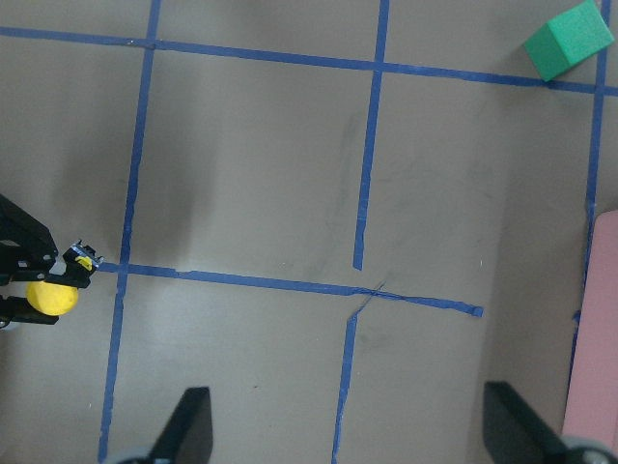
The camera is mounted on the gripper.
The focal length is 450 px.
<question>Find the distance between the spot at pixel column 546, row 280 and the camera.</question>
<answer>46.7 cm</answer>
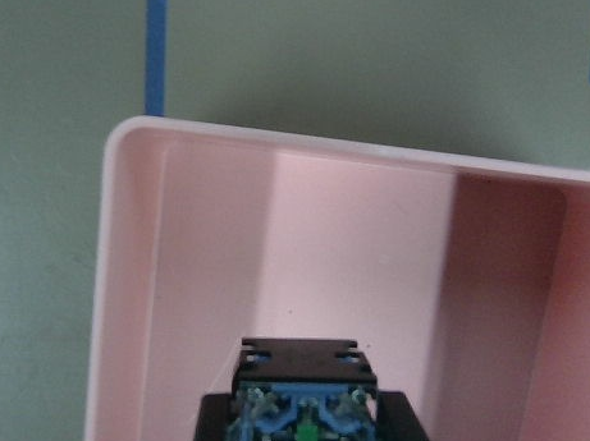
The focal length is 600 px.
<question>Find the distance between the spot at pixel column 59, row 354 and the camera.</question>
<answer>31.9 cm</answer>
